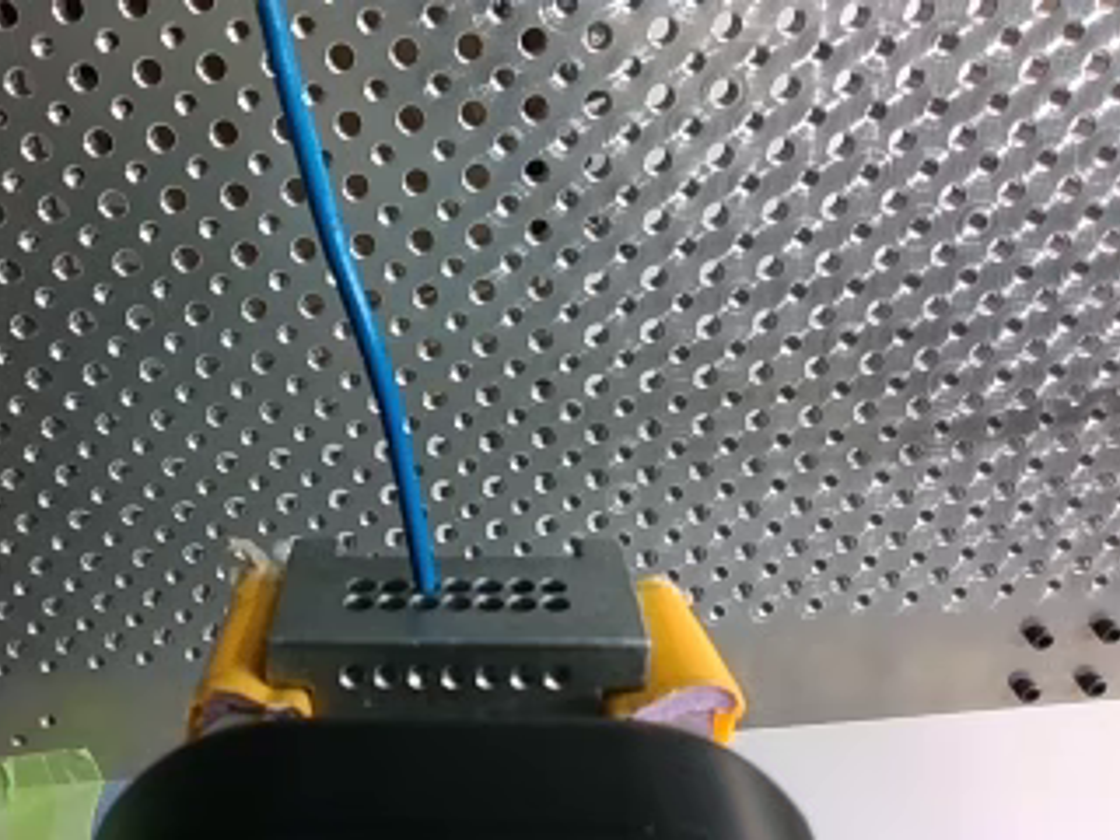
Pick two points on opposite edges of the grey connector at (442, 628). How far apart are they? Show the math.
Real span ≈ 4.1 cm
Edge pixels: (271, 628), (645, 628)
Span in pixels = 645 - 271 = 374 px
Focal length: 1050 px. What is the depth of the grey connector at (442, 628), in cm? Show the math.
Depth = focal length · real span / span in pixels = 1050 · 4.1 / 374 = 11.5 cm
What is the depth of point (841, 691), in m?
0.464
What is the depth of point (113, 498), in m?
0.403
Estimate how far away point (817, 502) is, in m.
0.415
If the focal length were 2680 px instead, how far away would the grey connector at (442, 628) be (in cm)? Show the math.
Depth = focal length · real span / span in pixels = 2680 · 4.1 / 374 = 29.4 cm
